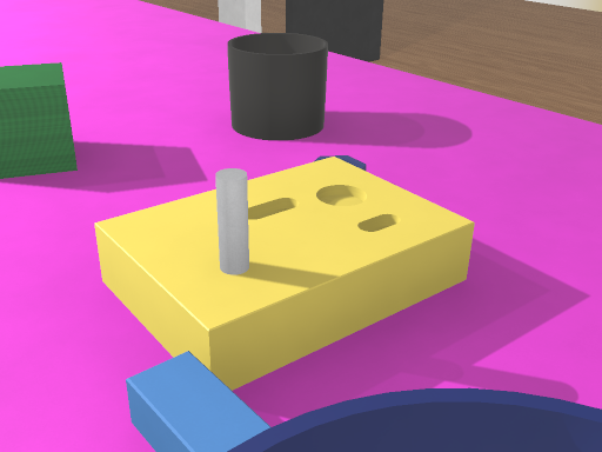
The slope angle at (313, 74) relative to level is 89°.
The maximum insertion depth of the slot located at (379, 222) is 0.3 in.
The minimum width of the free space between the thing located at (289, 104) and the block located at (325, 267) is 4.6 in.
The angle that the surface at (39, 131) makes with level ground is 90°.
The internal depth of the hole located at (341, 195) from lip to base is 0.2 in.
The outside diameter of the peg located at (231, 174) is 0.5 in.
